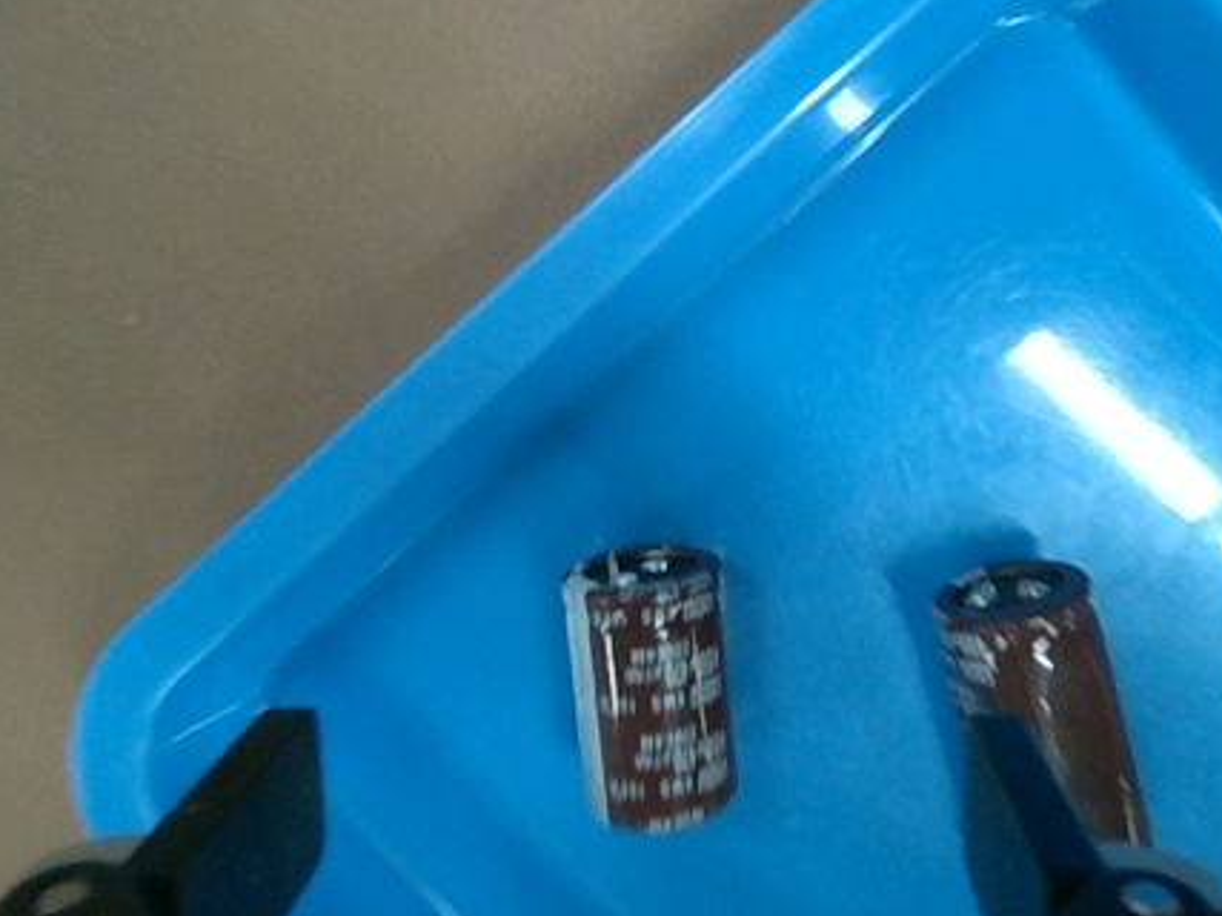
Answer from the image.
To bring the tray at (1057, 250) to the dark brown capacitor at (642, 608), should the robot move it toward the left or the right side of the image? Answer: left
On screen, must the tray at (1057, 250) move down or up to reach the dark brown capacitor? Answer: down
Does the dark brown capacitor measure under 1 cm across? Reply YES or NO. Answer: NO.
